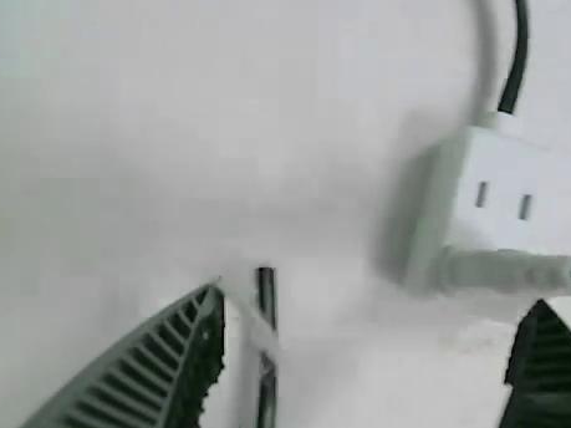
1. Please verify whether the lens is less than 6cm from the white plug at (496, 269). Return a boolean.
false
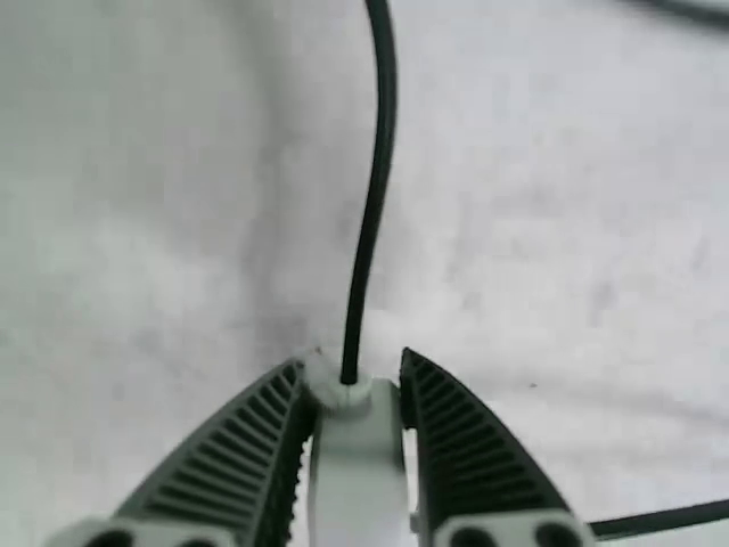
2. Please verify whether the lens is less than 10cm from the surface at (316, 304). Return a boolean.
false
